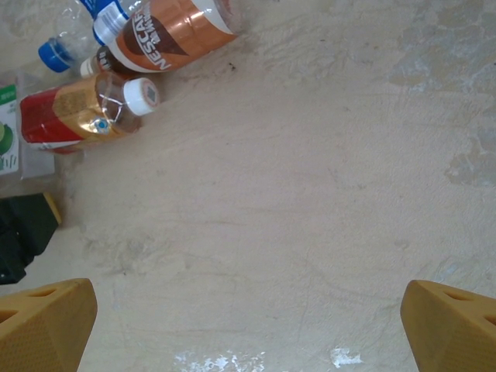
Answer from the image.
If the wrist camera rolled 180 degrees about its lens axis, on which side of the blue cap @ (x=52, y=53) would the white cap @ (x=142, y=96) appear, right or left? Left
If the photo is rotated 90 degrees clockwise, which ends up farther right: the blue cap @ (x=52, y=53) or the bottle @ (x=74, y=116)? The blue cap
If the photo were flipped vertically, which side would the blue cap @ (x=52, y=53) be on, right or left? Left
